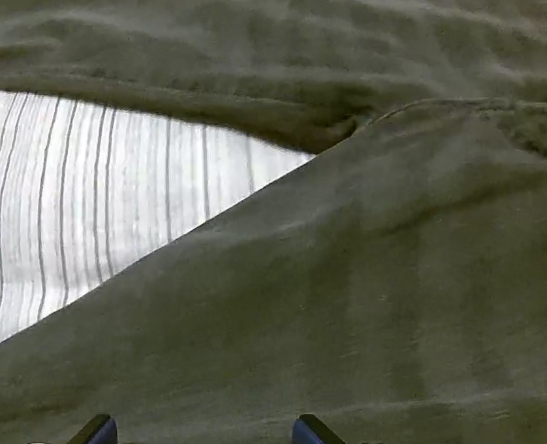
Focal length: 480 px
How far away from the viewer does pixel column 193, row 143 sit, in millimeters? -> 266 millimeters
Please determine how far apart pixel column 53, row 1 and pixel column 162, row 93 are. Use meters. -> 0.143 meters
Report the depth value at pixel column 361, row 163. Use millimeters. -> 224 millimeters
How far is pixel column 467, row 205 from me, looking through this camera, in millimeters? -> 212 millimeters
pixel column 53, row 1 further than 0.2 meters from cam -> Yes
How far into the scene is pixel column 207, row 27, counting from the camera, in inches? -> 11.1 inches
